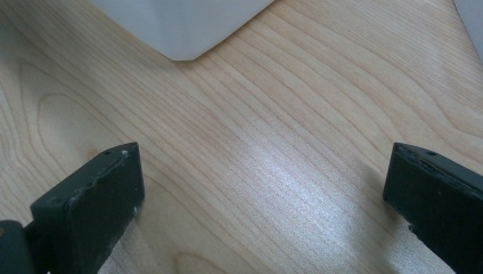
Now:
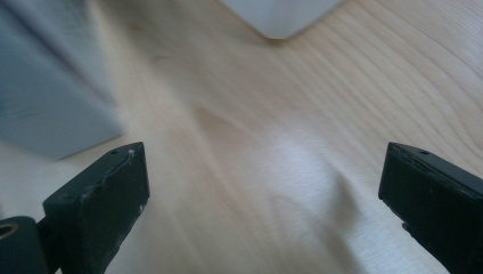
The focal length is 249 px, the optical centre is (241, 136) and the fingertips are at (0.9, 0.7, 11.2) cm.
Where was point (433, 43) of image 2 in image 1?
[361, 49]
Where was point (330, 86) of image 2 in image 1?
[249, 106]
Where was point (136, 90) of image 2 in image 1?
[11, 137]
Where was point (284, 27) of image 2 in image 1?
[185, 46]
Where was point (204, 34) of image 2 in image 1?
[103, 64]
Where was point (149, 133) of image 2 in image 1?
[25, 187]
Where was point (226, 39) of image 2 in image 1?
[127, 66]
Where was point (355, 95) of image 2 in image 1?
[278, 114]
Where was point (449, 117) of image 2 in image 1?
[385, 127]
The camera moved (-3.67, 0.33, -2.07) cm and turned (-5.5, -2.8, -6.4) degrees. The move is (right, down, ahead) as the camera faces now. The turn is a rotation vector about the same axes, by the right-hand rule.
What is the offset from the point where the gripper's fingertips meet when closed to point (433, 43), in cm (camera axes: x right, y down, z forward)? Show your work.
Match in image 1: (361, 49)
Lens distortion: small
Corrected for the turn = (361, 49) rotated by (5.5, 2.8, 6.4) degrees = (392, 34)
Disparity in x = 392 - 433 = -41 px
Pixels from centre = 392 - 241 = 151 px
Depth = (focal length * move right - pixels from centre * move ahead) / disparity = (249 * (-3.67) - 151 * (-2.07)) / (-41) = (-913.83 - (-312.57)) / (-41) = -601.26 / (-41) = 14.7 cm
Right of the camera ≈ 11.5 cm
Down from the camera ≈ -5.5 cm
Offset = (right, down, depth) - fingertips = (11.5, -5.5, 14.7) - (0.9, 0.7, 11.2) = (10.6, -6.2, 3.5) cm
Between the fingers? no
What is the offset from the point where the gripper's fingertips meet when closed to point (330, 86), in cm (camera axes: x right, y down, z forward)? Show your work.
Match in image 1: (249, 106)
Lens distortion: small
Corrected for the turn = (249, 106) rotated by (5.5, 2.8, 6.4) degrees = (266, 83)
Disparity in x = 266 - 330 = -64 px
Pixels from centre = 266 - 241 = 25 px
Depth = (focal length * move right - pixels from centre * move ahead) / disparity = (249 * (-3.67) - 25 * (-2.07)) / (-64) = (-913.83 - (-51.75)) / (-64) = -862.08 / (-64) = 13.5 cm
Right of the camera = (x - centre x) * depth / focal length = (330 - 241) * 13.5 / 249 = 4.8 cm
Down from the camera = (y - centre y) * depth / focal length = (86 - 136) * 13.5 / 249 = -2.7 cm
Offset = (right, down, depth) - fingertips = (4.8, -2.7, 13.5) - (0.9, 0.7, 11.2) = (3.9, -3.4, 2.3) cm
Between the fingers? no
